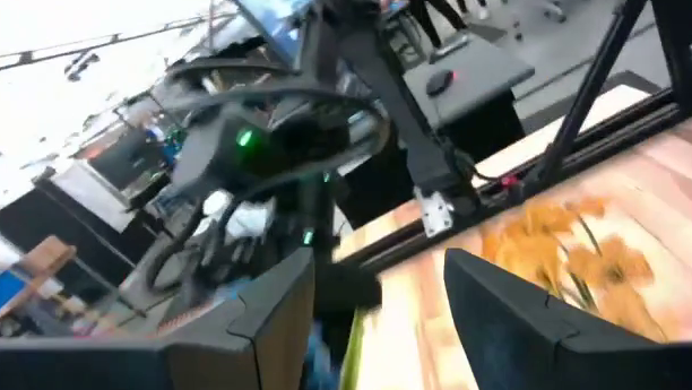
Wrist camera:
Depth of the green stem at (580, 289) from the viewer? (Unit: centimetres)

Roughly 43.6 cm from the viewpoint.

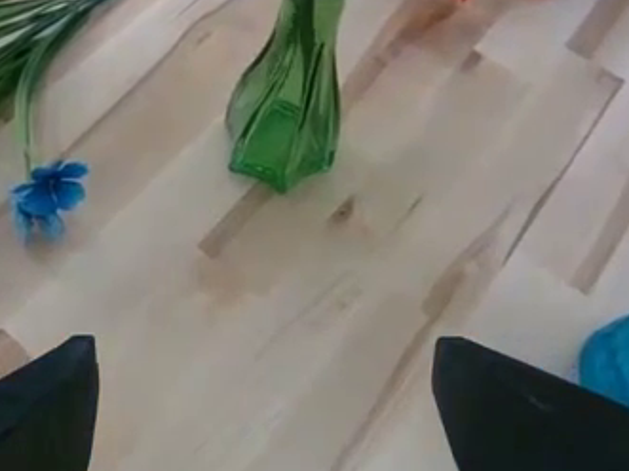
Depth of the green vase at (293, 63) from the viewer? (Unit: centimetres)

Roughly 28.8 cm from the viewpoint.

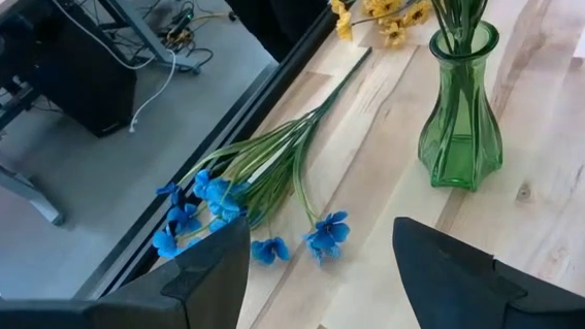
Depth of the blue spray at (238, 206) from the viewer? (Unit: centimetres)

Roughly 32.1 cm from the viewpoint.

